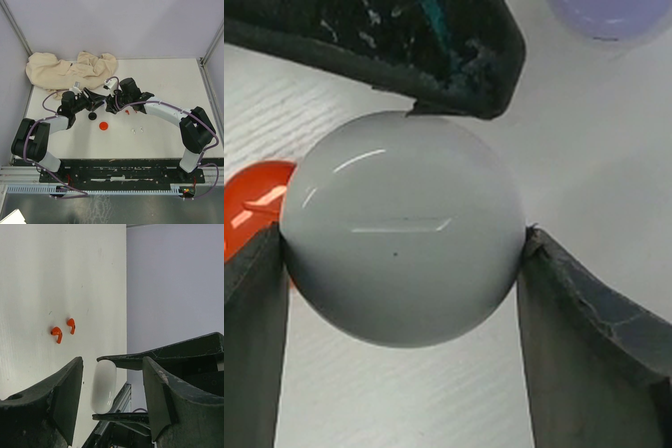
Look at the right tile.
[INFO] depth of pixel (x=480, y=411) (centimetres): 27.0
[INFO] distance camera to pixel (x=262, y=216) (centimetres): 25.5
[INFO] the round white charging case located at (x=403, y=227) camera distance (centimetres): 12.9
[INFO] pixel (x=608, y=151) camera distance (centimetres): 26.4
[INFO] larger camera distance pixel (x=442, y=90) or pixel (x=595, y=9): pixel (x=595, y=9)
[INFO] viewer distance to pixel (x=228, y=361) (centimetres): 9.1
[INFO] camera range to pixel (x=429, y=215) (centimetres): 12.9
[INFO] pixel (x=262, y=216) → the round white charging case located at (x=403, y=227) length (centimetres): 13.9
